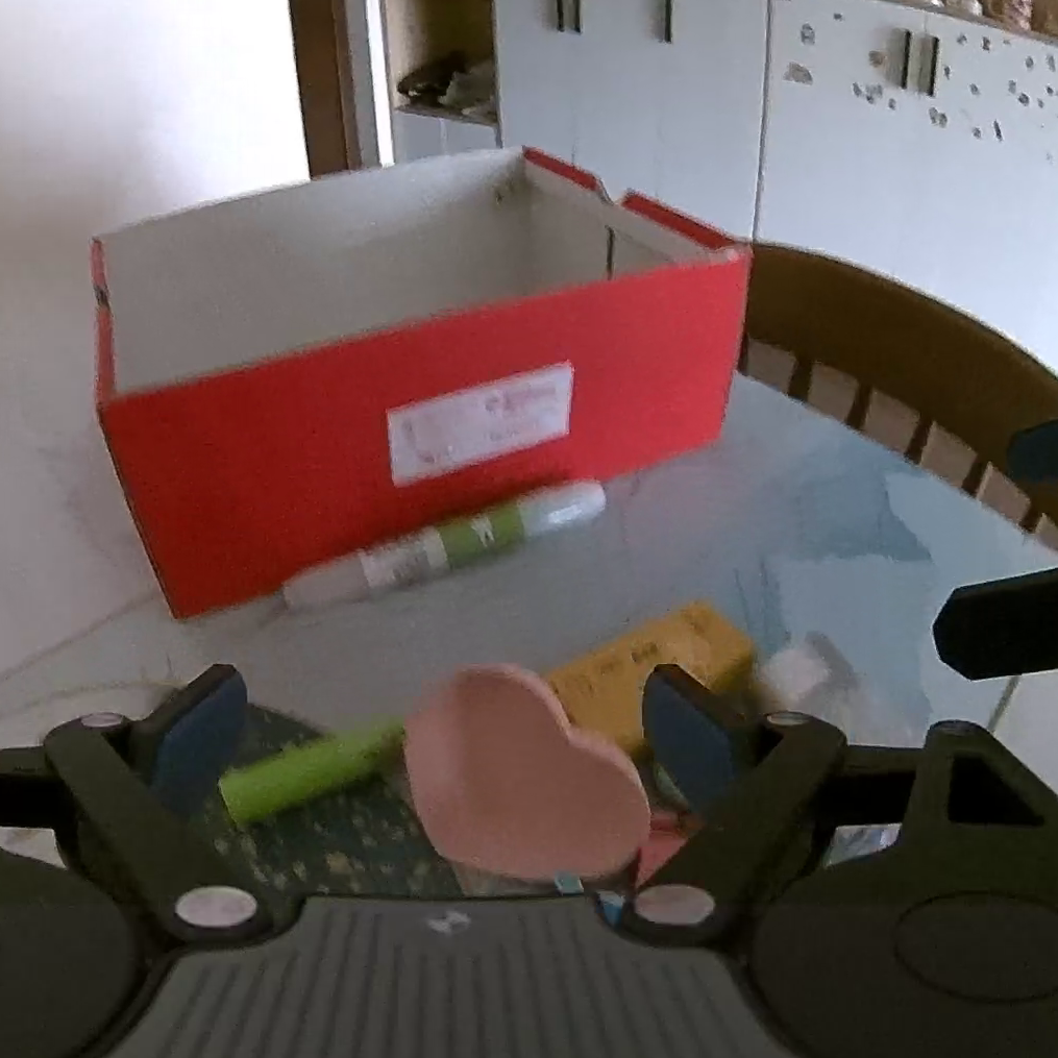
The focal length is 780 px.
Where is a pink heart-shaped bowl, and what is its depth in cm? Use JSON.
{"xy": [515, 790], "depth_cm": 20.3}
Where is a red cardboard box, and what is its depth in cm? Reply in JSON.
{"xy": [329, 367], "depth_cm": 25.3}
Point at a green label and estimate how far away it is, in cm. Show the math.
Location: (474, 536)
Endpoints: (444, 547), (521, 518)
Size in pixels = √((521 − 444)² + (547 − 518)²) = 82 px
Actual size ≈ 3.4 cm
Distance from the camera = focal length × actual size ÷ size in pixels = 780 × 3.4 ÷ 82 = 32.3 cm
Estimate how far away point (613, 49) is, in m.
1.88
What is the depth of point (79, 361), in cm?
49.1
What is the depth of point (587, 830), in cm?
19.5
